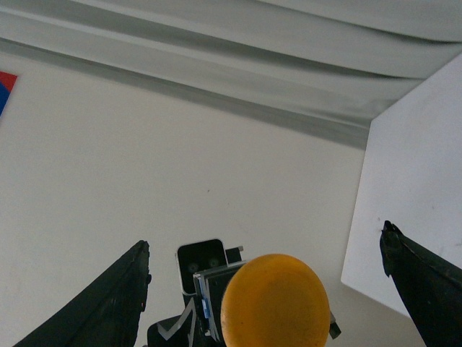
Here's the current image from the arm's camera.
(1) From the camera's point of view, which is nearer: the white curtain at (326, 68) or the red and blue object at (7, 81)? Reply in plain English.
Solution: The white curtain is nearer the lens.
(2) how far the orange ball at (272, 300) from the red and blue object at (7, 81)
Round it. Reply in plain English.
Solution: Looks like 105 cm.
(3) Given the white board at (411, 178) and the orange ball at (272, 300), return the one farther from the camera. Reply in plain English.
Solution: It would be the white board.
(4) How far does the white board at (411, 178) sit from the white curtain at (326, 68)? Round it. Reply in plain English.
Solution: Around 28 cm.
